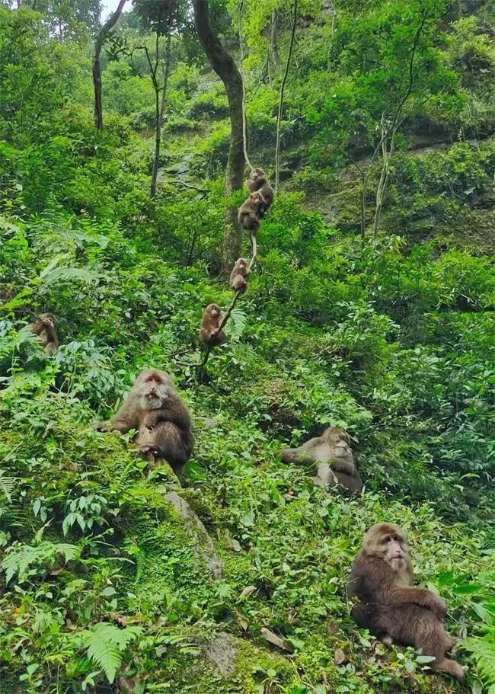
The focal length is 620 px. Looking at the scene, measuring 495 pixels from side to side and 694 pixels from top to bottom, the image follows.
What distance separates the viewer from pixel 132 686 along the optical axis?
3.19m

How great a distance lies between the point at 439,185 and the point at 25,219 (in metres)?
12.7

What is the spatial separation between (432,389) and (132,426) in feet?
18.2

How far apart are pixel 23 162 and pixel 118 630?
898 cm

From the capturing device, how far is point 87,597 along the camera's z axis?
3559 millimetres

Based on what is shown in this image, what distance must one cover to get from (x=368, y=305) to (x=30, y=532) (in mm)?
7136

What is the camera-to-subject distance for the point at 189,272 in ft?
36.9

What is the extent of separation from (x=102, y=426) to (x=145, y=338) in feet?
11.2

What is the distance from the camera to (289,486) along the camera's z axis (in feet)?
20.6

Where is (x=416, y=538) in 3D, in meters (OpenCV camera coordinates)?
(1.63, 1.84, 5.93)

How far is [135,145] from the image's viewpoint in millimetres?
18266

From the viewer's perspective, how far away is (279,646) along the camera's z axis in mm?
3887

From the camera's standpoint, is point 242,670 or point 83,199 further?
point 83,199

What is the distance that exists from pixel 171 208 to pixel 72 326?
511cm

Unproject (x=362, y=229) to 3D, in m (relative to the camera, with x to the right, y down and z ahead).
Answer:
(2.94, -2.99, 15.78)

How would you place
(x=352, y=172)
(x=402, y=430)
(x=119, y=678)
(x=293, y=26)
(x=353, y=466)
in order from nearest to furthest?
(x=119, y=678)
(x=353, y=466)
(x=402, y=430)
(x=293, y=26)
(x=352, y=172)

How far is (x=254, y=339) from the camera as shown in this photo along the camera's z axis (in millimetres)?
9812

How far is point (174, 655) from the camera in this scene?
3.38 meters

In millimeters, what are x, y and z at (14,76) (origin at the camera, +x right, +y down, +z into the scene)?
(-5065, -5886, 13461)

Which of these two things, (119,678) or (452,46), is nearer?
(119,678)

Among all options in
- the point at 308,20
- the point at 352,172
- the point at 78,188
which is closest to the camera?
the point at 78,188

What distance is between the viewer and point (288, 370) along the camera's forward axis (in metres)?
9.25

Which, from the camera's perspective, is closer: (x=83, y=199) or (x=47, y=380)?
(x=47, y=380)
